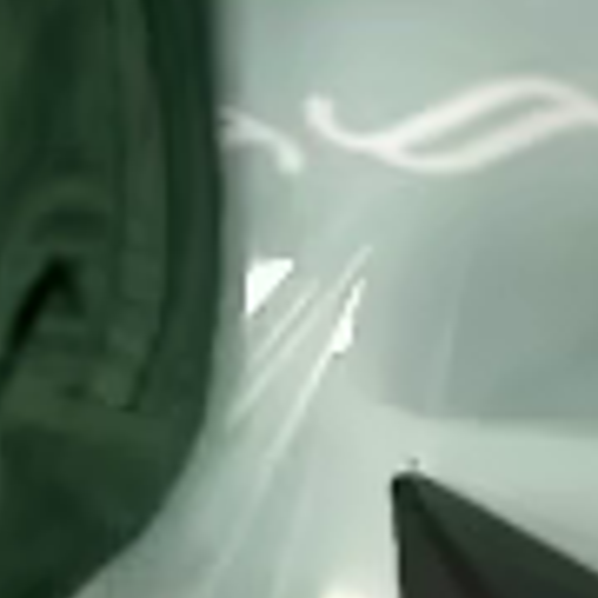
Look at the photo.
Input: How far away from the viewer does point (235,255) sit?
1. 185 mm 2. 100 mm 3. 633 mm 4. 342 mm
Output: 1
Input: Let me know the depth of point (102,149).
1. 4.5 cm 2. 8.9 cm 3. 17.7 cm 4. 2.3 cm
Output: 3
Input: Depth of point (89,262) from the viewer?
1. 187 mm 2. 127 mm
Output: 1
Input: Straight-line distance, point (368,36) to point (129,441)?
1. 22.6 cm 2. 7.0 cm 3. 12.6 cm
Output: 2
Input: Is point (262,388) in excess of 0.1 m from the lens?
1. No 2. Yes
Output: 2
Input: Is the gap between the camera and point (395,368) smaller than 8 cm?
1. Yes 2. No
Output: 2
